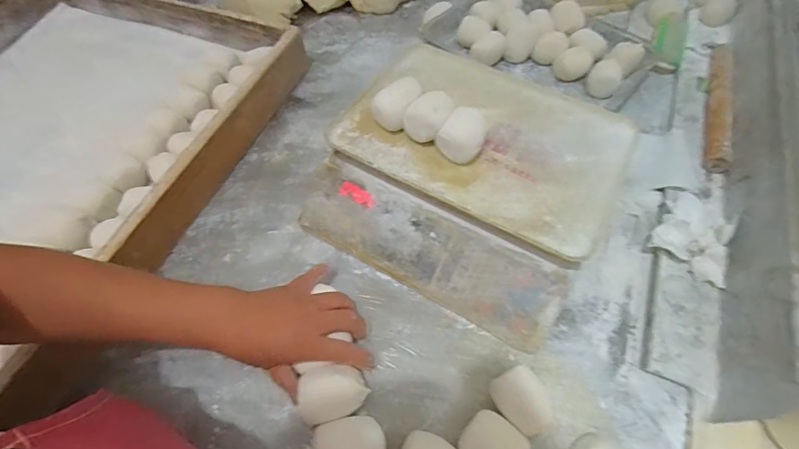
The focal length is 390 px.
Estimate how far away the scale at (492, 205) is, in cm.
51.2
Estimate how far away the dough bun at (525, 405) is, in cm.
40.1
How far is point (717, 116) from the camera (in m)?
0.624
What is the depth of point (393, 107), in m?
0.461
